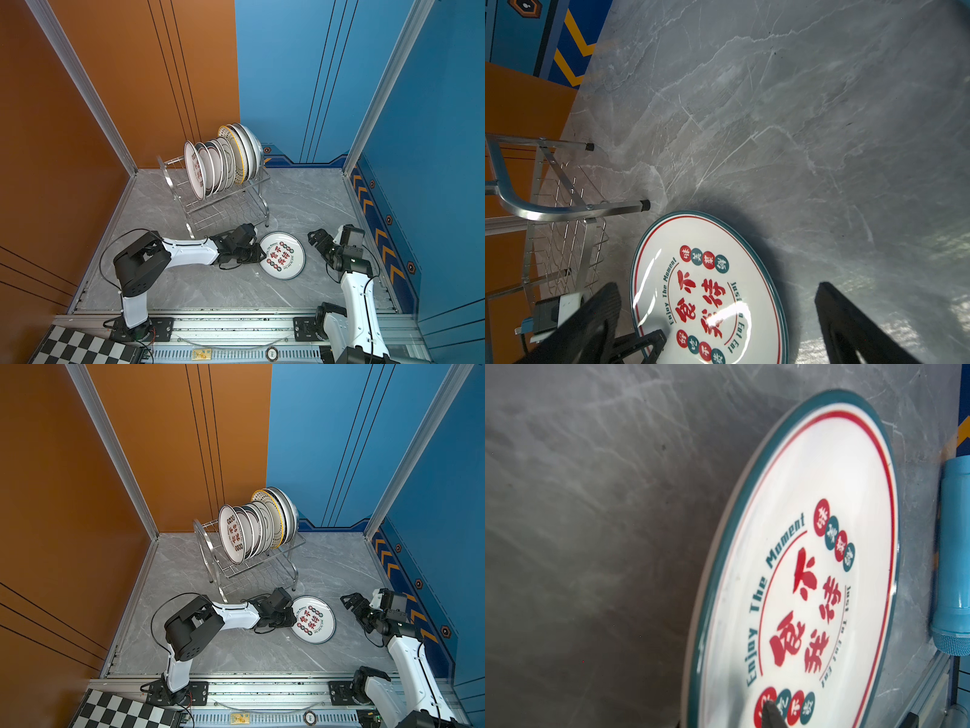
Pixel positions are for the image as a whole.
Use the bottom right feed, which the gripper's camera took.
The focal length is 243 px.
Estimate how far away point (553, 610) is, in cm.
7.4
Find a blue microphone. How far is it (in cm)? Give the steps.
Location: (955, 559)
Opposite edges: (950, 459), (956, 656)
Size in pixels = √((956 − 950)² + (656 − 459)²) = 197 px
Actual size ≈ 23.3 cm
Distance from the camera = focal length × actual size ÷ size in pixels = 243 × 23.3 ÷ 197 = 28.7 cm
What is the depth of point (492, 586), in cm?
6.5
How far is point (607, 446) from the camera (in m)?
0.078
